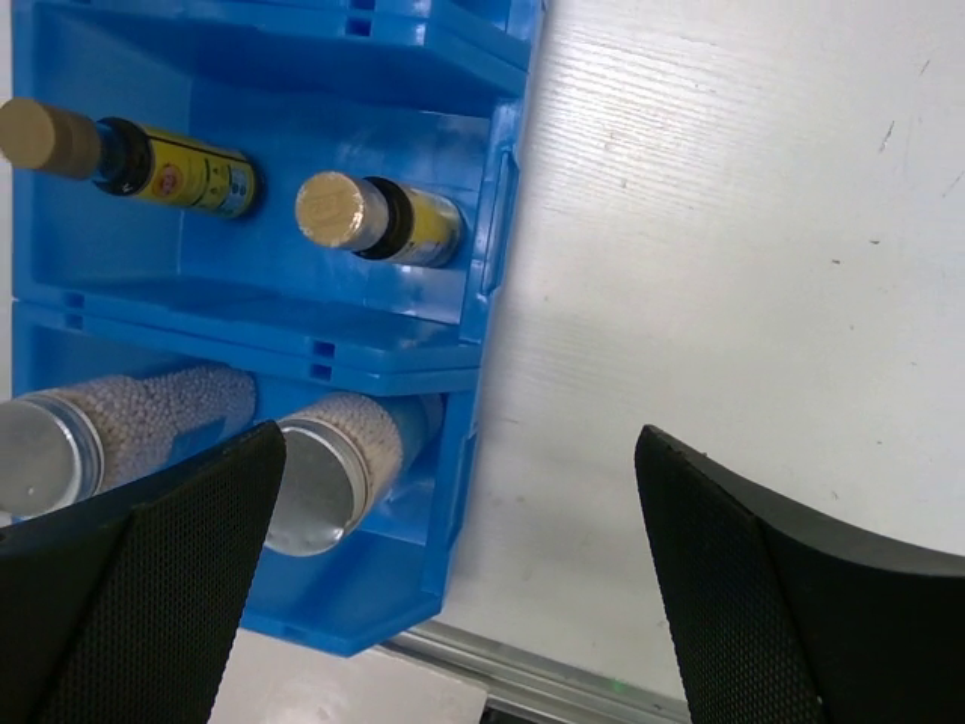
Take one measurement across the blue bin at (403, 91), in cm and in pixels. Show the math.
Actual size ≈ 24.3 cm
Edge pixels: (14, 327), (487, 327)
Size in pixels = 487 - 14 = 473 px
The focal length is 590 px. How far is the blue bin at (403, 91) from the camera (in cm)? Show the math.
Depth = focal length * actual size / size in pixels = 590 * 24.3 / 473 = 30.3 cm
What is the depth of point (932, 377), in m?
0.332
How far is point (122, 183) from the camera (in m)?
0.278
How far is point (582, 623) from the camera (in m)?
0.396
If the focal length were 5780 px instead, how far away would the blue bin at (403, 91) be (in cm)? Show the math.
Depth = focal length * actual size / size in pixels = 5780 * 24.3 / 473 = 296.9 cm
